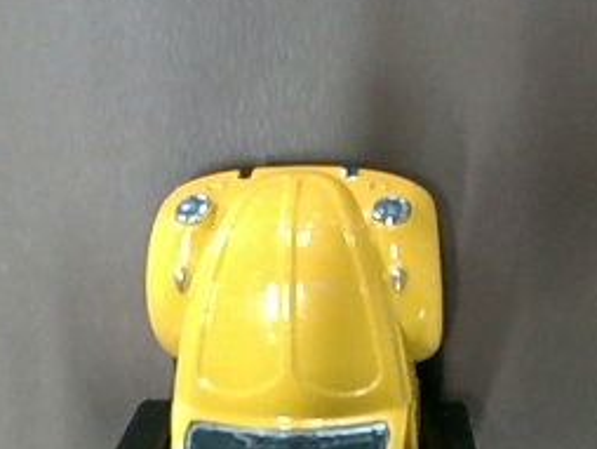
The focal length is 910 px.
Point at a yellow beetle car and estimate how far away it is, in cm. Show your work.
Position in the image: (294, 290)
Edges: (172, 412), (417, 412)
Size in the image = 417 - 172 = 245 px
True size ≈ 3.5 cm
Depth = focal length · true size / size in the image = 910 · 3.5 / 245 = 13.0 cm
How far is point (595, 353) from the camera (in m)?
0.155
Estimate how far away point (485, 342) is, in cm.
15.6
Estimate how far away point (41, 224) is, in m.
0.157
